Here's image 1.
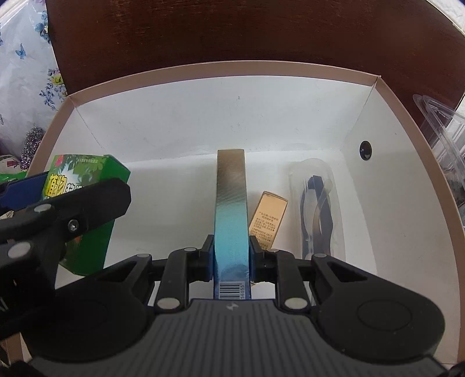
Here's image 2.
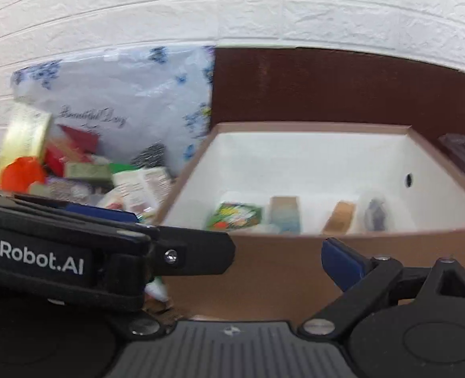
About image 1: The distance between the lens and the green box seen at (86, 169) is 0.087m.
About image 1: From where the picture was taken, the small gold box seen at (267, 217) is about 0.180m away.
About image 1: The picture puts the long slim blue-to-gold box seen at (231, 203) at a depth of 0.136m.
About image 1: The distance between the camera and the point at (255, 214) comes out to 0.181m.
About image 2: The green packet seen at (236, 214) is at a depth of 0.389m.
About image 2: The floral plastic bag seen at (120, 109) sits 0.482m from the camera.
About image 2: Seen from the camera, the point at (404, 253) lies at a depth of 0.189m.
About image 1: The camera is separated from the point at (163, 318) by 0.050m.
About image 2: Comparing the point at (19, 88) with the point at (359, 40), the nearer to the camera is the point at (359, 40).
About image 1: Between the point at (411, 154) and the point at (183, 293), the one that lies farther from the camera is the point at (411, 154).
